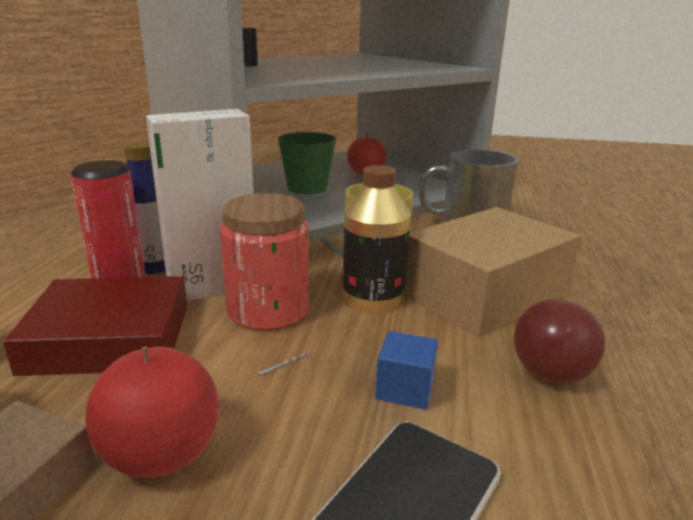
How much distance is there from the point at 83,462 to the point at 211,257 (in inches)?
9.45

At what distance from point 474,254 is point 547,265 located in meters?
0.08

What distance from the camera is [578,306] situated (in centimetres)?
42.9

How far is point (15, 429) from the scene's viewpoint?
336 mm

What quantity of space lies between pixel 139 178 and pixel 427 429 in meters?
0.38

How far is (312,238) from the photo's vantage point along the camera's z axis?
0.70 m

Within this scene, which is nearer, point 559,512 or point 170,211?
point 559,512

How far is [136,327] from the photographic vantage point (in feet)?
1.44

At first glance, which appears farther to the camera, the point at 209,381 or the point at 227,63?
the point at 227,63

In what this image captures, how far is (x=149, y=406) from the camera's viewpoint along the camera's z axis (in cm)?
30.9

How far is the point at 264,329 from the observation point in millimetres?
501

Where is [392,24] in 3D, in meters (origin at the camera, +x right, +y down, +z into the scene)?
(0.076, -0.391, 0.914)

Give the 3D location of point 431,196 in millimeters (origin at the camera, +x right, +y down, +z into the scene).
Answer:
(126, -94, 823)

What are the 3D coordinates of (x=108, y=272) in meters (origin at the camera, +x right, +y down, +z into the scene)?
(-0.234, 0.012, 0.527)

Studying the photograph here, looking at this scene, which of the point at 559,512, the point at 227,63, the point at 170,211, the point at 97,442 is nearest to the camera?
the point at 97,442

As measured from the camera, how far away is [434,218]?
2.568ft

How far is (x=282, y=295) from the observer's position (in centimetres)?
48.7

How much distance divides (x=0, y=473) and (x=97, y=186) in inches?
10.53

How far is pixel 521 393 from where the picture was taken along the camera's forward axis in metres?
0.43

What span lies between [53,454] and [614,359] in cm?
180.8

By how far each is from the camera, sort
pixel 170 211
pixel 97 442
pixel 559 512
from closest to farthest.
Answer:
1. pixel 97 442
2. pixel 559 512
3. pixel 170 211

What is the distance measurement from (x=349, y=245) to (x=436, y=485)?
0.801ft

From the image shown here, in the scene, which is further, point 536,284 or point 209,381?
point 536,284
